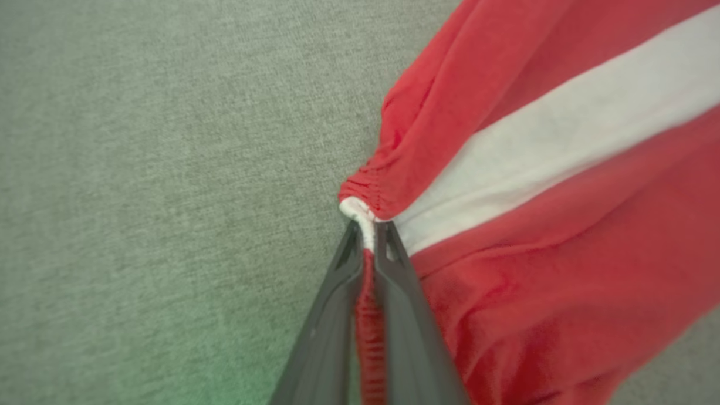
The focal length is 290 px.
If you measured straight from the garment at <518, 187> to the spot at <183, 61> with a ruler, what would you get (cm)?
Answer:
Somewhere around 14.4 cm.
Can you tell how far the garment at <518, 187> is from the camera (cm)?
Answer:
Approximately 10.1 cm.
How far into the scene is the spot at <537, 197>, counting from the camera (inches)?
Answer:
3.9 in from the camera.
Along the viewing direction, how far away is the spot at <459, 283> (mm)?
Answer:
Looks like 89 mm.
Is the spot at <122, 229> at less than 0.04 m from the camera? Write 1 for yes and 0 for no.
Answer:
0
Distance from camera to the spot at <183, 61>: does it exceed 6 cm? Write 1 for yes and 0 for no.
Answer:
1
